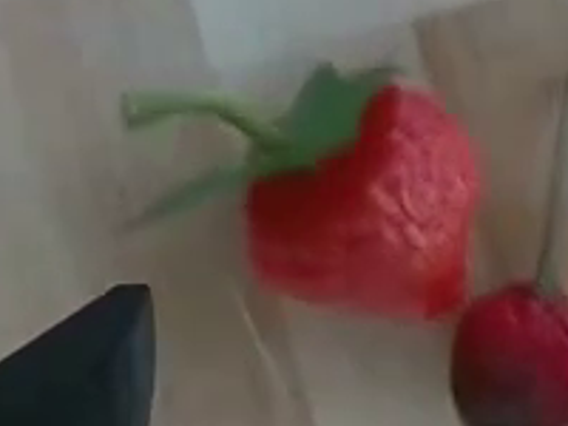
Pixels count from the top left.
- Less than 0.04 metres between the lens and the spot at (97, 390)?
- no
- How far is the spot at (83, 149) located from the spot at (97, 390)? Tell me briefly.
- Straight-line distance, the spot at (83, 149) to the spot at (97, 390): 0.063 metres.
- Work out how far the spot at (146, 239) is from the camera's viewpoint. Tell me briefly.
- Seen from the camera, the spot at (146, 239) lies at a depth of 0.139 metres.
